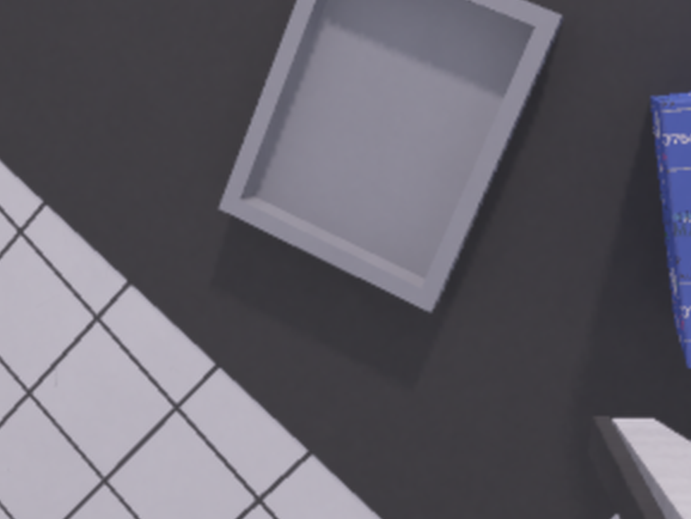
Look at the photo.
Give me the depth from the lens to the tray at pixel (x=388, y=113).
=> 32.2 cm
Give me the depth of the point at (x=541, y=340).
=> 32.7 cm
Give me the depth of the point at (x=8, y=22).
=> 36.4 cm
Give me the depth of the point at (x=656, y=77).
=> 29.5 cm
